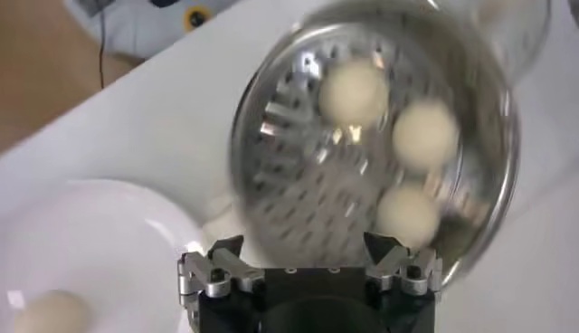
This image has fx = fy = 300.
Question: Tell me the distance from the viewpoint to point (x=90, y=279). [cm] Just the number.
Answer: 42.8

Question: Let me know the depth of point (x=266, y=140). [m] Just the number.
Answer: 0.319

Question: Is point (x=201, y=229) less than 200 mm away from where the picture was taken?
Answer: no

